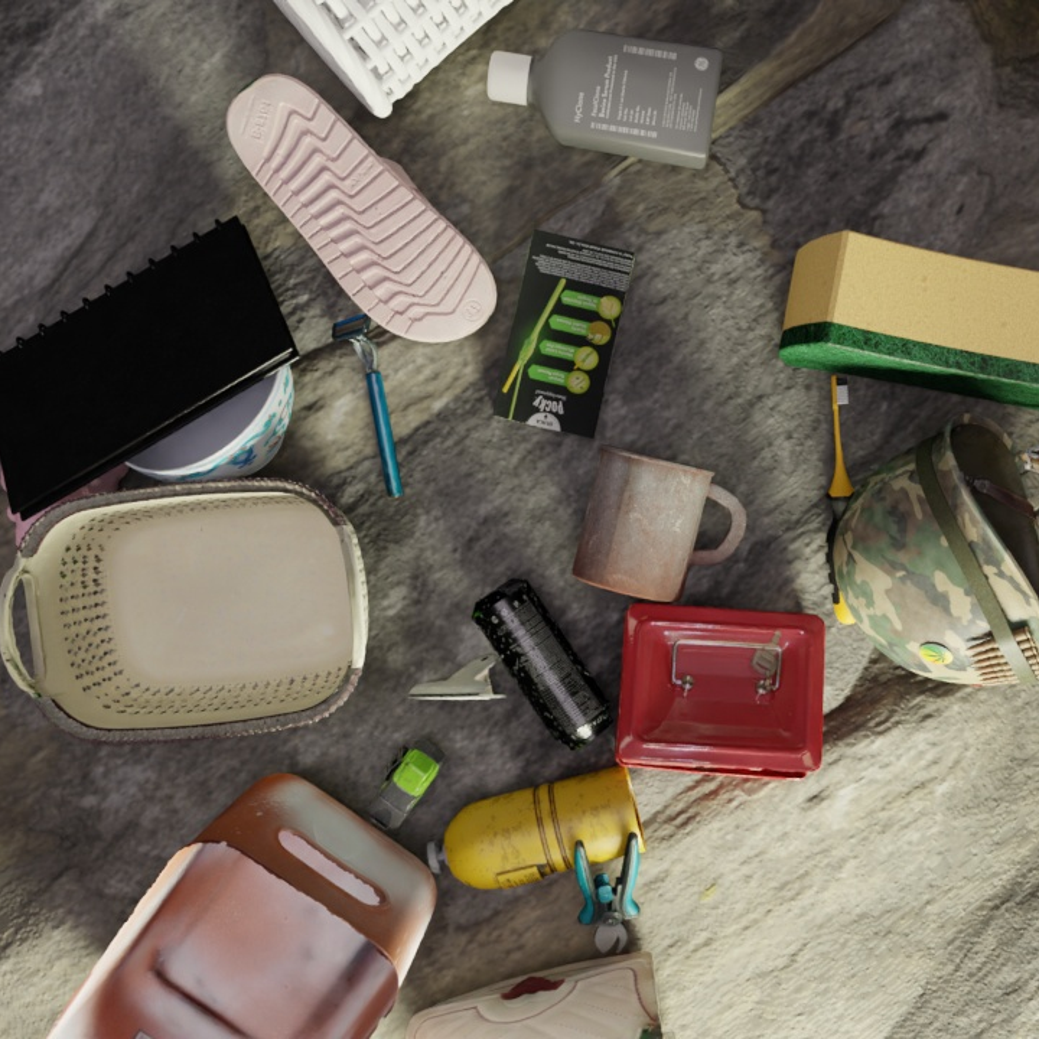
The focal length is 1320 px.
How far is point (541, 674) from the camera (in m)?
1.007
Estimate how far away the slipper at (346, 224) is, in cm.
100.9
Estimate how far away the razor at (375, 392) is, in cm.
103.9
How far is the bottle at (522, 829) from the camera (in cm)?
103.3
